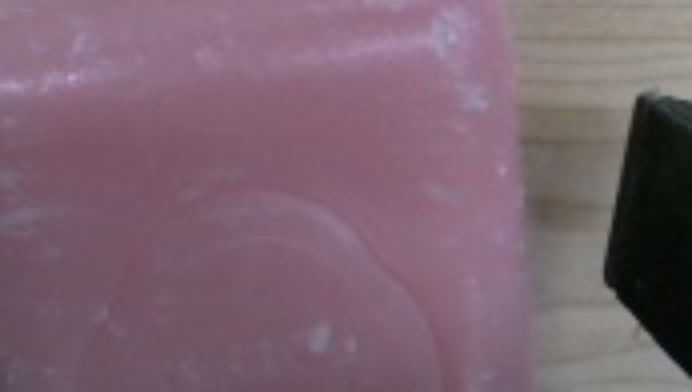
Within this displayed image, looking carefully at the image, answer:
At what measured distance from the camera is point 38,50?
6.6cm

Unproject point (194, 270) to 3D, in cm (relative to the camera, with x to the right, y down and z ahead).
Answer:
(-1.3, 0.6, 7.2)

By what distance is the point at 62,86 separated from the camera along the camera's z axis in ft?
0.216

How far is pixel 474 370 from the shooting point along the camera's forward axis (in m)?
0.080

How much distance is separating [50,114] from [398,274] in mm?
32

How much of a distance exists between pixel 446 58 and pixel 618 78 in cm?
4.5

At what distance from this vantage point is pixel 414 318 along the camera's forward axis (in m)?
0.077

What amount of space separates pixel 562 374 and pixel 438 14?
0.063m

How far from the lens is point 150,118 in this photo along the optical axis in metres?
0.068

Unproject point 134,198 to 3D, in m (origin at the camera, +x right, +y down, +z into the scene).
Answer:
(-0.017, 0.000, 0.069)

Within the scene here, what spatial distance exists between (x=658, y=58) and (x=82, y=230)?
0.242ft

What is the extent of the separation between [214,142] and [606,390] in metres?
0.073

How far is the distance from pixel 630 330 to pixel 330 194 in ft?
0.203

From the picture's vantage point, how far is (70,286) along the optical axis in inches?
2.75

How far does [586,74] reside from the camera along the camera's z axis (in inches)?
4.30

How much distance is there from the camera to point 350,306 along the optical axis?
0.247 ft

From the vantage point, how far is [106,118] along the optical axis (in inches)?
2.64

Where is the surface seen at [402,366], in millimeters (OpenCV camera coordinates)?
(4, 14, 78)
